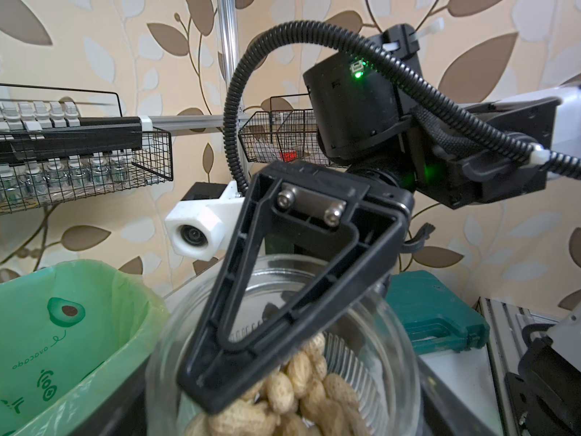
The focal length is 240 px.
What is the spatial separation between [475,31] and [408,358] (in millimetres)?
619

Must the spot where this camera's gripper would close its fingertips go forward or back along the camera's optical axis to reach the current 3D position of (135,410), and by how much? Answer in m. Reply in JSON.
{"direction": "back", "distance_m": 0.029}

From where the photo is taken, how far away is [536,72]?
0.447 meters

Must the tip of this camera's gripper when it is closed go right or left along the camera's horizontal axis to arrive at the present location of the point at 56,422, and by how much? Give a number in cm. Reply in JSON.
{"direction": "left", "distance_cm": 13.7}

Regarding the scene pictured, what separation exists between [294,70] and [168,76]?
1.059 feet

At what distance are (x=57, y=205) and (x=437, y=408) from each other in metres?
0.607

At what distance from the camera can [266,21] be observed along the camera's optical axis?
659 millimetres

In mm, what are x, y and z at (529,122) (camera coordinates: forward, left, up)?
(145, -138, 52)

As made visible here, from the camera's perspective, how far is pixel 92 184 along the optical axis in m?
0.355

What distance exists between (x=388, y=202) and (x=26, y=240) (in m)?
0.589

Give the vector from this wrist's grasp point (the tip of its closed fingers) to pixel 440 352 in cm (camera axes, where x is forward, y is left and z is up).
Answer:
(38.0, -29.0, -19.2)

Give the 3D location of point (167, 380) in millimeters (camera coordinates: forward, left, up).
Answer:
(75, 39, -48)

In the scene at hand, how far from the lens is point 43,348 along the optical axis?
285 millimetres

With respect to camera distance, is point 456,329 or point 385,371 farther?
point 456,329

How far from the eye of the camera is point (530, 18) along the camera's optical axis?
430 mm

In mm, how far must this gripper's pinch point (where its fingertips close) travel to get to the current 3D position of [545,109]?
190

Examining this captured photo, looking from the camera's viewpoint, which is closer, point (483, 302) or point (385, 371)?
point (385, 371)

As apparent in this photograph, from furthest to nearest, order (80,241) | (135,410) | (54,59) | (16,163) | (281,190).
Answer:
(80,241)
(54,59)
(16,163)
(281,190)
(135,410)

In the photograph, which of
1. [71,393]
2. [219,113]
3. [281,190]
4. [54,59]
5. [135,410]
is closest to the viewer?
[135,410]

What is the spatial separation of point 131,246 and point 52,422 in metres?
0.491

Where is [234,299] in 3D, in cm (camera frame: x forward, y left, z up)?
(7.8, 1.8, -2.5)

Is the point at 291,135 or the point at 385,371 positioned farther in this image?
the point at 291,135

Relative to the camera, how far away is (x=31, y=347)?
274mm

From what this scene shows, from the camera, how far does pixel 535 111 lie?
0.144 m

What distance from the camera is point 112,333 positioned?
30.4 centimetres

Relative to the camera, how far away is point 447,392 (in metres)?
0.069

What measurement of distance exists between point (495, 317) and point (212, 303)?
2.299 feet
